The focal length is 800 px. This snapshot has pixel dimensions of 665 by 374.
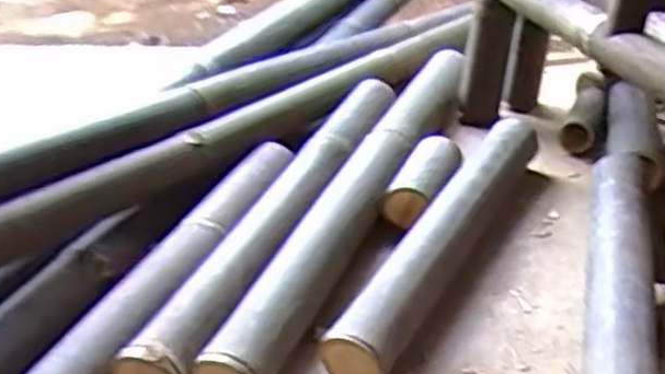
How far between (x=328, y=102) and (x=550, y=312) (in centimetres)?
54.5

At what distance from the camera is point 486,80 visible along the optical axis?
1.300m

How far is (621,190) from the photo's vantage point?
0.961 meters

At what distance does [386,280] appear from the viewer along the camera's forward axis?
2.922 ft

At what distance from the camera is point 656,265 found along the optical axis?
2.861ft

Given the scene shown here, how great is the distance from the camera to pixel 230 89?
48.76 inches

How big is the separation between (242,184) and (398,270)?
292 mm

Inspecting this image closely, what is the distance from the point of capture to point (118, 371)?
82.7 centimetres

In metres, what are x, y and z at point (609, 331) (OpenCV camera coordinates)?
(0.277, 0.145, 0.771)

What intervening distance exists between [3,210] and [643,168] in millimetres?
780

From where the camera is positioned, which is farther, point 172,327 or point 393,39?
point 393,39

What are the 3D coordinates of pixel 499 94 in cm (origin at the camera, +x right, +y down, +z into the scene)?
(27.6, -15.3, 132.3)

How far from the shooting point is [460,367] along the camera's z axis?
84.9 centimetres

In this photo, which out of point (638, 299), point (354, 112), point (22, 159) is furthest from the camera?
point (354, 112)

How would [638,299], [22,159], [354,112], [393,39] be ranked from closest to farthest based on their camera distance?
[638,299] < [22,159] < [354,112] < [393,39]

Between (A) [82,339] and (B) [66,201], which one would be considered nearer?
(A) [82,339]

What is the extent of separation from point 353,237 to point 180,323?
0.820 feet

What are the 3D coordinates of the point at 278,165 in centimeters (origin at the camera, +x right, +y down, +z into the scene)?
(-7.4, -2.9, 115.6)

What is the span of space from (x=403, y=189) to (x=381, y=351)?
0.303m

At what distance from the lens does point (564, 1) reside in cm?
105.4

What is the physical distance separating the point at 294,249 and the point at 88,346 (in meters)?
0.244

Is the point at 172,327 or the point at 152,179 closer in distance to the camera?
the point at 172,327

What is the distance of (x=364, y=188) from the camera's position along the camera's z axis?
1073mm
